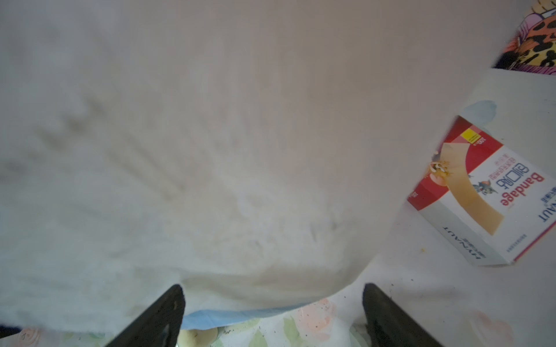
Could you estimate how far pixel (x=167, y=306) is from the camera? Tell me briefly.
Along the camera's viewing axis, pixel (x=167, y=306) is 76 millimeters out.
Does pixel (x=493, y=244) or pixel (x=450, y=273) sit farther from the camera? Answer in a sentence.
Comparing how far pixel (x=493, y=244) and pixel (x=450, y=273) are from the camera, the farther is pixel (x=450, y=273).
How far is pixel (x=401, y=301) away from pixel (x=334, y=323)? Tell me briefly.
The distance from pixel (x=401, y=301) to pixel (x=334, y=323) is 78 millimeters.
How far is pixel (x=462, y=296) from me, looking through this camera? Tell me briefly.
The image puts pixel (x=462, y=296) at a depth of 211 millimeters.
